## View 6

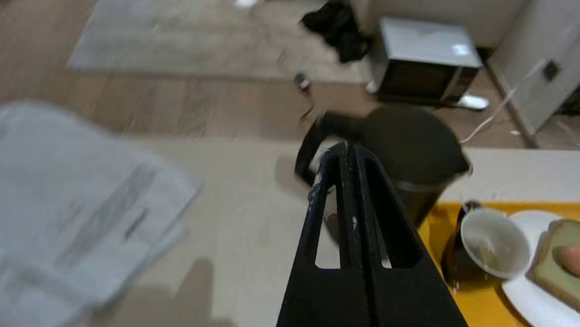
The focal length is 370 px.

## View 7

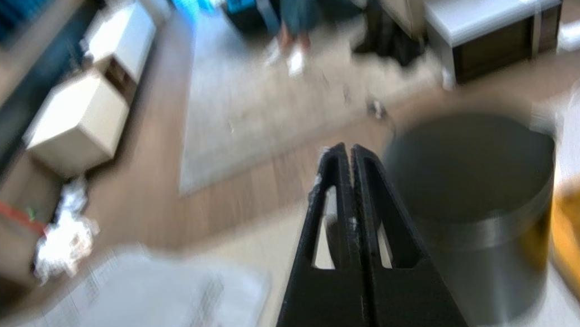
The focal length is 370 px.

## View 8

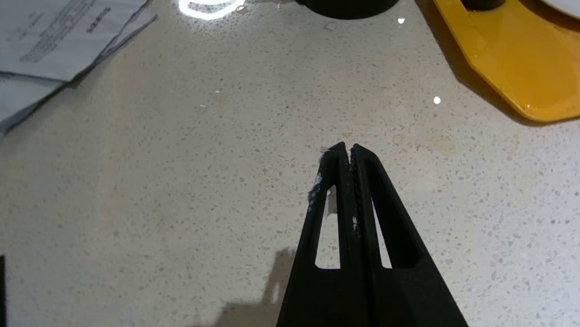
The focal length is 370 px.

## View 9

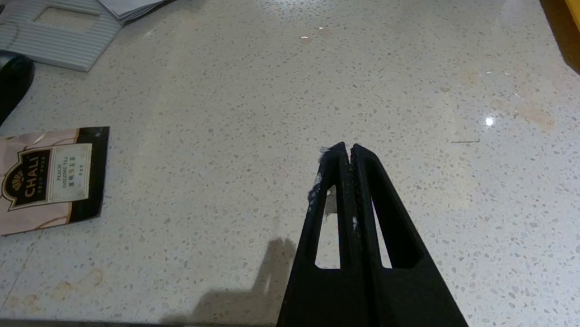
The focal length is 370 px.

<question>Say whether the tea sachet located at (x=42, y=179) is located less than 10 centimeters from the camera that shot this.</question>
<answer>no</answer>
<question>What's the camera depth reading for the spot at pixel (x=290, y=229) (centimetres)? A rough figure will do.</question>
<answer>27 centimeters</answer>
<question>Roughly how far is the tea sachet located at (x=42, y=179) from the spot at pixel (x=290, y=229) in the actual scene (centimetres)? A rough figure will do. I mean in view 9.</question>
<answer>21 centimeters</answer>
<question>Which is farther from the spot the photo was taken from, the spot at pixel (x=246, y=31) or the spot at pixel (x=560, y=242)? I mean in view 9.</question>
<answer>the spot at pixel (x=246, y=31)</answer>
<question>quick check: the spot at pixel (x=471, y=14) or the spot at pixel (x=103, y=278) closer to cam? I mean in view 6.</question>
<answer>the spot at pixel (x=103, y=278)</answer>
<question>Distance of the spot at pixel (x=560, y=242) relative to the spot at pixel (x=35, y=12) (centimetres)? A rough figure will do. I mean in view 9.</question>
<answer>56 centimeters</answer>
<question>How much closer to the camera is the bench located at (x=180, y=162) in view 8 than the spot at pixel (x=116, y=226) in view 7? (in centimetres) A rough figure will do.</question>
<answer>180 centimeters</answer>
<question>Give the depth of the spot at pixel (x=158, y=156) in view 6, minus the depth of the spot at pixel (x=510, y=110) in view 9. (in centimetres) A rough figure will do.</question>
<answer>26 centimeters</answer>
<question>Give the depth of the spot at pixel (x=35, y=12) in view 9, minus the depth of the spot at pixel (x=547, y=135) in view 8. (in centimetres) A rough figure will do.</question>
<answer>11 centimeters</answer>
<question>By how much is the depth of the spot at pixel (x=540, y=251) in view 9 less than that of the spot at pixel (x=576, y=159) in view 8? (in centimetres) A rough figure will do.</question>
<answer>5 centimeters</answer>
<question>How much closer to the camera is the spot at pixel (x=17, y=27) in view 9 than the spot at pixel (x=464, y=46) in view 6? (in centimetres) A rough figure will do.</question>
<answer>137 centimeters</answer>
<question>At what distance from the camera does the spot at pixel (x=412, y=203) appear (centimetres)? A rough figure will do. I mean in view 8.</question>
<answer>29 centimeters</answer>
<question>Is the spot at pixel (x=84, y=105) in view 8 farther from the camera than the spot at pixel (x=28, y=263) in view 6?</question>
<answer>no</answer>
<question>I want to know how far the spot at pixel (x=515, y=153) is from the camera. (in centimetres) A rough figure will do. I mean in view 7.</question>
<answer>22 centimeters</answer>
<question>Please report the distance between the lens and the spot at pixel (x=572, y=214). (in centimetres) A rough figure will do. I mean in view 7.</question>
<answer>33 centimeters</answer>
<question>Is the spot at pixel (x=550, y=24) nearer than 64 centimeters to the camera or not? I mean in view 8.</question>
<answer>yes</answer>
